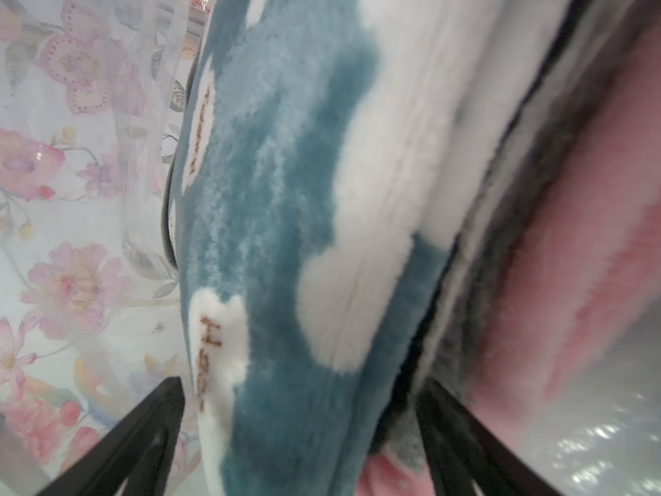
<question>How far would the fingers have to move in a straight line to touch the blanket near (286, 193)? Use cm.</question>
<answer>6.6 cm</answer>
